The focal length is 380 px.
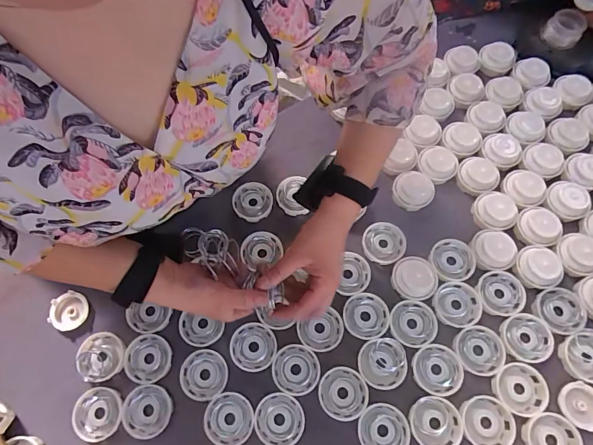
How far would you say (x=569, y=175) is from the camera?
592 mm

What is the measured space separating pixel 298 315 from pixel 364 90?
24.3cm

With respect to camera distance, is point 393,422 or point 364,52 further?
point 393,422

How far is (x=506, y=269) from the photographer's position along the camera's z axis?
1.794 ft

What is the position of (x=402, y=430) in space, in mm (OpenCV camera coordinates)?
(128, 253, 469)

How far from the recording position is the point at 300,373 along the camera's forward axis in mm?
494

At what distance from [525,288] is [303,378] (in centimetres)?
32.4

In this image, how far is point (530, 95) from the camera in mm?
648

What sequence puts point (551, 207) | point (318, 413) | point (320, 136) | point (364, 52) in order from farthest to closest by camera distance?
1. point (320, 136)
2. point (551, 207)
3. point (318, 413)
4. point (364, 52)

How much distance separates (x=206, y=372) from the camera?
0.490m

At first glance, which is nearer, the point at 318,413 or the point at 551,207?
the point at 318,413

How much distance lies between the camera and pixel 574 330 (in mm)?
516

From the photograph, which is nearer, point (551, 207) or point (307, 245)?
point (307, 245)

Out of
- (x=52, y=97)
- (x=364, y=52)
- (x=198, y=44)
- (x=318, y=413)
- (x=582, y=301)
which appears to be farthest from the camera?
(x=582, y=301)

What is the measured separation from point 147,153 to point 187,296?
6.35 inches

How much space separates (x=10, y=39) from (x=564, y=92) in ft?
2.485

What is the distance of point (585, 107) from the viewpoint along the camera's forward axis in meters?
0.635

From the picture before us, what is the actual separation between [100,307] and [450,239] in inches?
20.03

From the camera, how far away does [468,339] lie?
513mm

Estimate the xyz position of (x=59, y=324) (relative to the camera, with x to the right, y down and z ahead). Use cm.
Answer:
(-32.1, 13.8, 49.6)

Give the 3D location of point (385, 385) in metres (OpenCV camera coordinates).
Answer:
(0.114, 0.210, 0.497)

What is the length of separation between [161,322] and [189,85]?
1.161ft

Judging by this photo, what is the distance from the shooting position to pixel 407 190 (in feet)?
1.897
